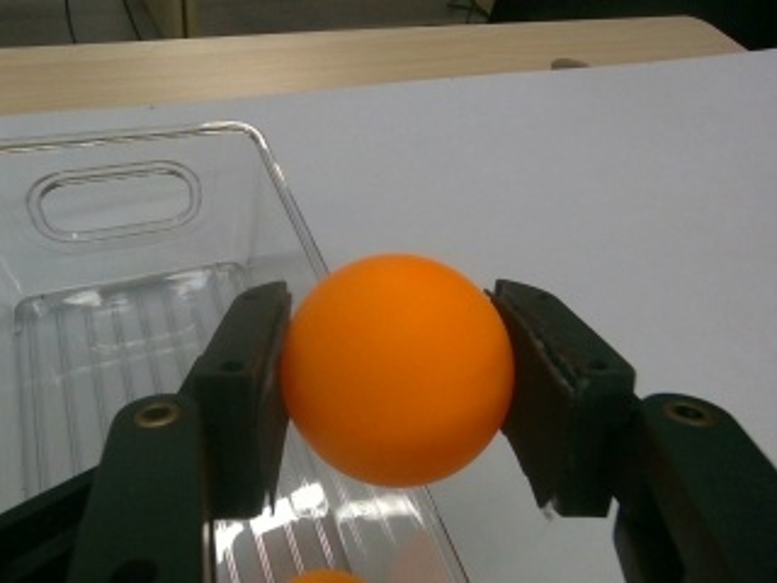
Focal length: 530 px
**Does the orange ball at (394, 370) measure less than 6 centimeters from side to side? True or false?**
true

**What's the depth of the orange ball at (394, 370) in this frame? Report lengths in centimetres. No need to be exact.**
roughly 7 centimeters

